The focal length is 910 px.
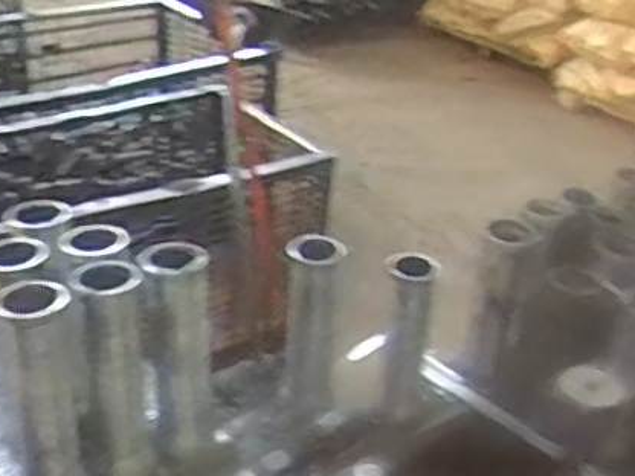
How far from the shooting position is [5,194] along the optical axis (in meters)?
2.160

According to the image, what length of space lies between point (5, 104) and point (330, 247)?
1.880 metres

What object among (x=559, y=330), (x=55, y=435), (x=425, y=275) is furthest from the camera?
(x=559, y=330)

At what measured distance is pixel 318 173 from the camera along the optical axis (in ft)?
6.864

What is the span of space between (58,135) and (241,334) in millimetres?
747

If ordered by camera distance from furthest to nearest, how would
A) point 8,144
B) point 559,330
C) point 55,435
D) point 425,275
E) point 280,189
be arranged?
point 8,144
point 280,189
point 559,330
point 425,275
point 55,435

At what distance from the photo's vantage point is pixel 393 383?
952mm

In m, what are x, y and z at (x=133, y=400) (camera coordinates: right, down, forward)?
(-0.152, 0.134, 0.755)

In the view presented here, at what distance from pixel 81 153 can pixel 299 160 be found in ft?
2.284

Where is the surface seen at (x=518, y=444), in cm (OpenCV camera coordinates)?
(20.8, 21.4, 93.2)

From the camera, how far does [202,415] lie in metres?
0.806

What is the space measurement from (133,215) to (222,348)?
0.419 m

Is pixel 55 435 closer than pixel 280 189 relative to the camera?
Yes

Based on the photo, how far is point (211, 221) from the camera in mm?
1940

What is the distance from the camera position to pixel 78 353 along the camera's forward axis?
2.323 feet

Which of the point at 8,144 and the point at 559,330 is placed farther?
the point at 8,144

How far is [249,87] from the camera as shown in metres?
2.487

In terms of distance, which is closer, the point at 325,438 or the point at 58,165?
the point at 325,438

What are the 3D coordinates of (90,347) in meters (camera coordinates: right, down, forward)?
(-0.176, 0.085, 0.713)

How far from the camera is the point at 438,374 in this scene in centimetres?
102.8

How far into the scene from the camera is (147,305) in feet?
2.419

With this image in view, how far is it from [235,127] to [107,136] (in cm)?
38.7

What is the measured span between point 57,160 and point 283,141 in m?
0.693
